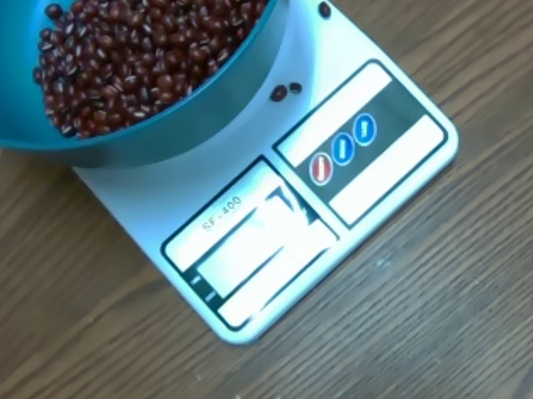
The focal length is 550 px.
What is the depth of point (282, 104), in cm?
26.8
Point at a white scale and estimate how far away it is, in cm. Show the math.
Position in the image: (250, 213)
Endpoints: (156, 264), (387, 56)
Size in the image = √((387 - 156)² + (264 - 56)²) = 311 px
Physical size ≈ 15.1 cm
Depth = focal length × physical size / size in the image = 550 × 15.1 / 311 = 26.7 cm
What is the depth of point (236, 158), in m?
0.27
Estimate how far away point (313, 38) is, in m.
0.27
